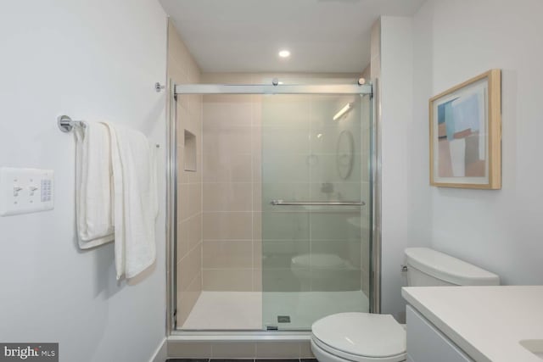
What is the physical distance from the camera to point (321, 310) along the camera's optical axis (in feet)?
6.26

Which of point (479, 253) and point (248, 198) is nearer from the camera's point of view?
point (479, 253)

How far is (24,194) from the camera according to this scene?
0.69 metres

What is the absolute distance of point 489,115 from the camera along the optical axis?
1.10 metres

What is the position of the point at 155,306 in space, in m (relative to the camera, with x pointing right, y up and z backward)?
(-0.72, -0.79, -1.58)

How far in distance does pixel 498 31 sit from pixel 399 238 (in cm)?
123

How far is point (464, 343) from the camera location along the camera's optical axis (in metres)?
0.58

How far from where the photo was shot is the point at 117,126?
101cm

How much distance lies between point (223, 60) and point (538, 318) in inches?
100

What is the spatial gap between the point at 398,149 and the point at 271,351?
163 centimetres

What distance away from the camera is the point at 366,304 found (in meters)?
1.87

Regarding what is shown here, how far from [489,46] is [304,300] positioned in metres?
1.88

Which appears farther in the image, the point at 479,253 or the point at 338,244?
the point at 338,244

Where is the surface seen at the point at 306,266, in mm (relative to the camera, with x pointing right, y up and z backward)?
(281, -683, -2020)

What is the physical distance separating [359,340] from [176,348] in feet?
4.08

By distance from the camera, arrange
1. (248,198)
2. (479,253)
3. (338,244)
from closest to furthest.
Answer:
1. (479,253)
2. (338,244)
3. (248,198)

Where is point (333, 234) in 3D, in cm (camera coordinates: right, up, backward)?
(50, -43, -202)

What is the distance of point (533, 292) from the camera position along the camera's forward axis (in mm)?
825

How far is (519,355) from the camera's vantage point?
522 mm

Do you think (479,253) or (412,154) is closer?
(479,253)

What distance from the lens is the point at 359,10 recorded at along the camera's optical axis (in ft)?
5.47

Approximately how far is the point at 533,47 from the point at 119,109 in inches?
67.2

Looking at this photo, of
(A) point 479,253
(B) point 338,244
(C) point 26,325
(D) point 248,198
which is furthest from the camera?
(D) point 248,198
